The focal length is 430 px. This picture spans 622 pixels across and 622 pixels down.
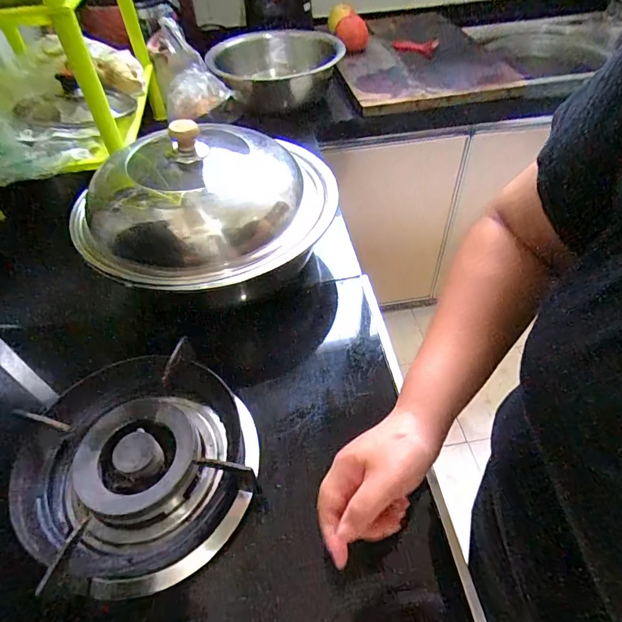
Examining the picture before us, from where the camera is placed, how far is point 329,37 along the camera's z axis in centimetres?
103.4

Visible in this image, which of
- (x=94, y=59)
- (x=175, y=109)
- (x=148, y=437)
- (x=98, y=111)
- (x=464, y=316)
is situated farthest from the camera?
(x=175, y=109)

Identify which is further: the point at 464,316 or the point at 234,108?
the point at 234,108

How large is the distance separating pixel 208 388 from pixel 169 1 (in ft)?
3.299

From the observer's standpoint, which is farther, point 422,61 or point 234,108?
point 422,61

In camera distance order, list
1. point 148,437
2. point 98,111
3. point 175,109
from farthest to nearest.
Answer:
point 175,109, point 98,111, point 148,437

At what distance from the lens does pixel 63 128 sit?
0.674 m

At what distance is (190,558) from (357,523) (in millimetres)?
177

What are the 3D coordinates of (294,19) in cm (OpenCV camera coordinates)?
(-4.9, -88.7, 131.0)

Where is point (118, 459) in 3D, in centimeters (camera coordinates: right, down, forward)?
(-18.7, 14.4, 41.8)

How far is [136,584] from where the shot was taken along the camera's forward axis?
0.372 m

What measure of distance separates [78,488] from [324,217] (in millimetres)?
395

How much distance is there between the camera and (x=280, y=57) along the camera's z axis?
0.999m

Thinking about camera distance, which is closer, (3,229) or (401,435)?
(401,435)

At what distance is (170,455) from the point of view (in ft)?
1.436

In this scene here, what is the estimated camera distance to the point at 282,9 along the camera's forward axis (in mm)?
1199

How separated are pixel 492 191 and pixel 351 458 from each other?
3.823 feet

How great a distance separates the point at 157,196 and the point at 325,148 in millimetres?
606

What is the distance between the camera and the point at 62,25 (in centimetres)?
53.1

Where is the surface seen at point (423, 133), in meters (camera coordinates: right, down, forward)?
(0.267, -0.423, 1.022)

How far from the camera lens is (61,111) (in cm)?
70.3

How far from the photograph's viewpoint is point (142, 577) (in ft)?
1.231

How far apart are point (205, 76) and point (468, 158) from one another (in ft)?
2.270
